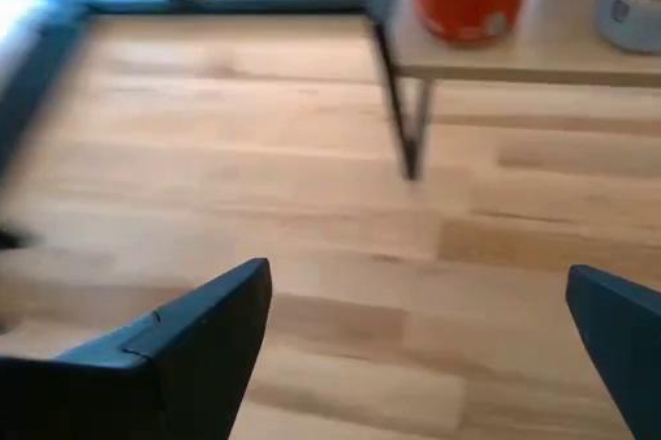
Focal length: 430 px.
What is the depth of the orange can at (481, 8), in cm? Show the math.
Real size ≈ 5.6 cm
Endpoints: (417, 8), (518, 8)
Apparent size = 518 − 417 = 101 px
Distance = focal length × real size / apparent size = 430 × 5.6 / 101 = 23.8 cm
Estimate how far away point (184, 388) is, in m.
0.069
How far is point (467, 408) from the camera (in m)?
0.305
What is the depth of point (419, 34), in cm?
25.5
